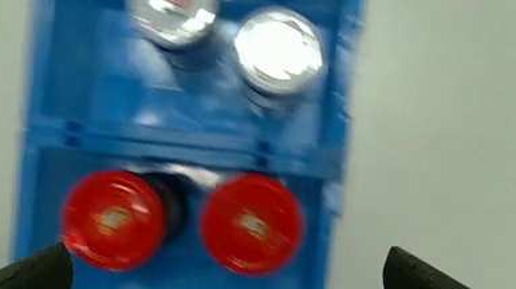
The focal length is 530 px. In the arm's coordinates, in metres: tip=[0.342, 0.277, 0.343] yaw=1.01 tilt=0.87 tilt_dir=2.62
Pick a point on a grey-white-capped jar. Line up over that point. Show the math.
Grey-white-capped jar: pixel (276, 44)
Spot straight below the gripper: (253, 221)
Gap right in the image ≈ 0.015 m
Gap up in the image ≈ 0.125 m
Image right, in the arm's axes = (cos(yaw), sin(yaw)) = (cos(1.01), sin(1.01)) = (0.532, 0.847)
Image up, in the arm's axes = (-sin(yaw), cos(yaw)) = (-0.847, 0.532)
Move = gap right × image right + gap up × image up = 0.015 × (0.532, 0.847) + 0.125 × (-0.847, 0.532) = (-0.098, 0.079) m
New position = tip + move = (0.342, 0.277) + (-0.098, 0.079) = (0.244, 0.356) m
Distance to move = √((-0.098)² + 0.079²) = 0.126 m
Lined up to begin with (within 0.02 m)? 0.126 ≥ 0.02, so no
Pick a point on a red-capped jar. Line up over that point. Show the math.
Red-capped jar: pixel (252, 222)
Spot straight below the gripper: (253, 221)
Gap right in the image ≈ 0.001 m
Gap up in the image ≈ -0.001 m
Image right, in the arm's axes = (cos(yaw), sin(yaw)) = (cos(1.01), sin(1.01)) = (0.532, 0.847)
Image up, in the arm's axes = (-sin(yaw), cos(yaw)) = (-0.847, 0.532)
Move = gap right × image right + gap up × image up = 0.001 × (0.532, 0.847) + (-0.001) × (-0.847, 0.532) = (0.001, 0.000) m
New position = tip + move = (0.342, 0.277) + (0.001, 0.000) = (0.343, 0.277) m
Distance to move = √(0.001² + 0.000²) = 0.001 m
Lined up to begin with (within 0.02 m)? 0.001 < 0.02, so yes
